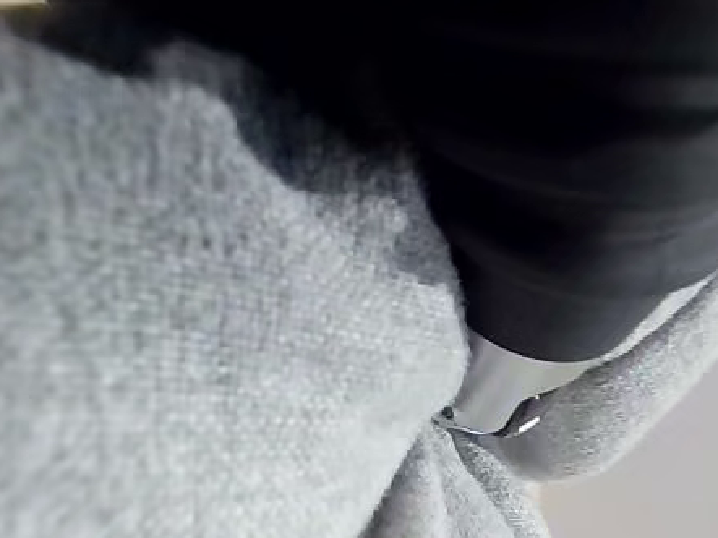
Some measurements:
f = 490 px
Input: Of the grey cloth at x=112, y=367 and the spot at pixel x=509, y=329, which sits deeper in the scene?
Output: The spot at pixel x=509, y=329 is deeper.
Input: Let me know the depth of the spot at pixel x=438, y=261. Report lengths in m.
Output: Its depth is about 0.070 m.
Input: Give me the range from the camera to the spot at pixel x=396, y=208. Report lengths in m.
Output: Roughly 0.067 m from the viewpoint.
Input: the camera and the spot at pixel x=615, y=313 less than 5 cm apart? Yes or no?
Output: no
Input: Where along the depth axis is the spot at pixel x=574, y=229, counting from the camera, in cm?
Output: 6.4 cm from the camera.
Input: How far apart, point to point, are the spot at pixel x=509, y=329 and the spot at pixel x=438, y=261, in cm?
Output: About 1.6 cm, straight-line.
